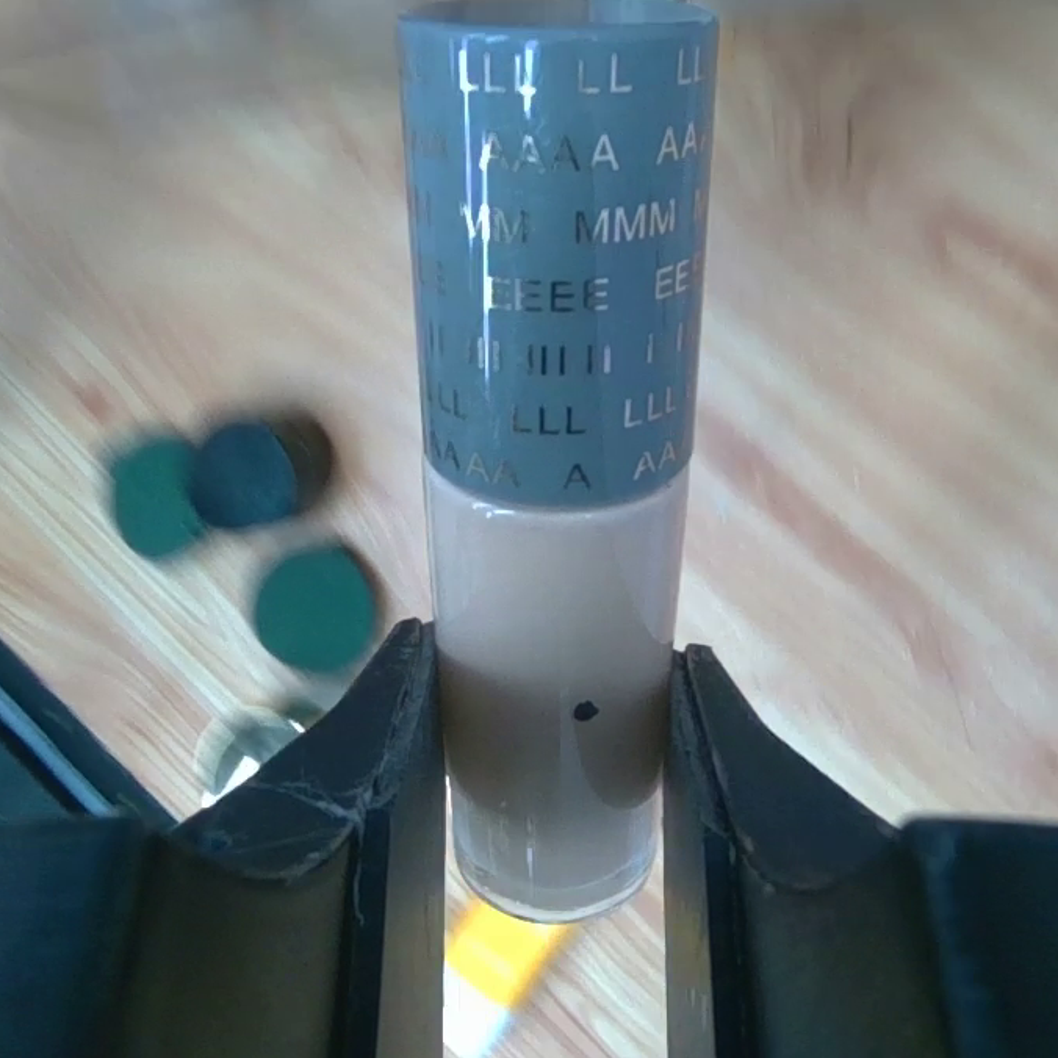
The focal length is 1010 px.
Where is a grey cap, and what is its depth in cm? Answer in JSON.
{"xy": [561, 88], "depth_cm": 8.3}
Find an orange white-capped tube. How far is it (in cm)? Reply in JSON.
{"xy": [498, 949], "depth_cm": 36.1}
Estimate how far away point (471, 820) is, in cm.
13.3
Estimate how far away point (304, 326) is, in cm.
36.8
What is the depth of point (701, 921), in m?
0.084
